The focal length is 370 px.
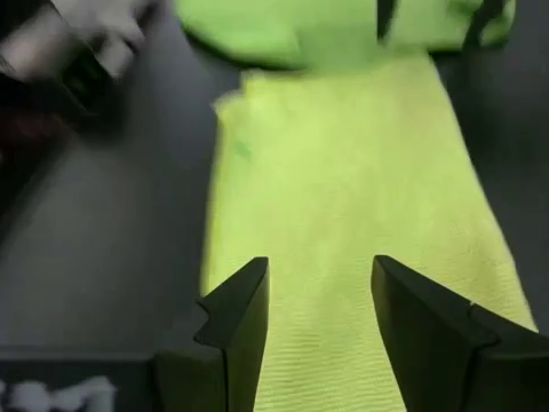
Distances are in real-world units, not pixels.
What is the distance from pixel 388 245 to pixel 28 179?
0.250 metres

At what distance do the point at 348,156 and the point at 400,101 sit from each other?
2.37 inches

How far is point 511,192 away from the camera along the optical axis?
7.56 inches

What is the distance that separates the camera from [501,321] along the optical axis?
0.065 metres

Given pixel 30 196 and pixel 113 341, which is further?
pixel 30 196

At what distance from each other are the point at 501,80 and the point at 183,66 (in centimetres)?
24.1

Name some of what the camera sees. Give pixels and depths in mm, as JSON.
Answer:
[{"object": "pale towel", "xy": [351, 229], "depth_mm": 194}]

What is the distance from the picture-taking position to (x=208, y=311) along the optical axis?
70 mm

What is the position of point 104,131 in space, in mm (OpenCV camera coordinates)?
(-128, -56, 281)

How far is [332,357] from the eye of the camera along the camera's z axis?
0.520ft

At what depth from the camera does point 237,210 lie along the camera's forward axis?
0.212 metres

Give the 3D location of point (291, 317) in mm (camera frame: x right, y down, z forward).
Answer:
(8, 52, 172)

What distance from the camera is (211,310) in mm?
71

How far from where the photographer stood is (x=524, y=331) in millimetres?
61

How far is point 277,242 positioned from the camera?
0.644 ft

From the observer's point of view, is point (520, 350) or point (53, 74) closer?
point (520, 350)

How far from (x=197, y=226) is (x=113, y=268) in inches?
2.02

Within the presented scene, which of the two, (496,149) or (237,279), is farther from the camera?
(496,149)
